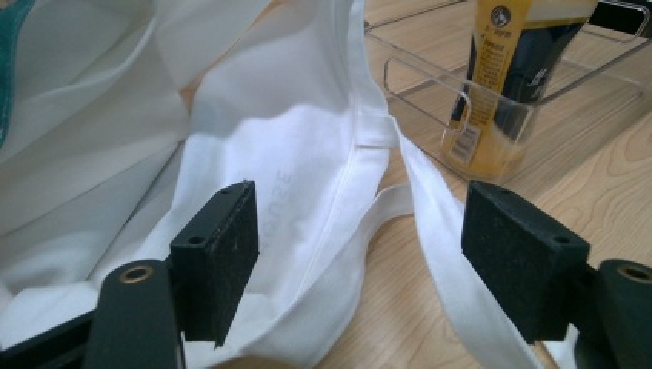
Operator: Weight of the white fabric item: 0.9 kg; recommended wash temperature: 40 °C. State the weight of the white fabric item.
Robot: 0.9 kg
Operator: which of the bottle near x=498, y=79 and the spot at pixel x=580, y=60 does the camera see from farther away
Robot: The spot at pixel x=580, y=60 is more distant.
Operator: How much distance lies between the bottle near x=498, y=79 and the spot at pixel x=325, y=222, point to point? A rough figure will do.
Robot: I'd say 14 centimeters.
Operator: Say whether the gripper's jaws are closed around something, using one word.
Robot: No
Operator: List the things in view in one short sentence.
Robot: There is white fabric with straps, a yellow and black container, a clear rack, a bit of teal material and two black gripper fingers on or above a wooden table.
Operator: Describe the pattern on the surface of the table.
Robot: The table has a light brown wood-grain pattern.
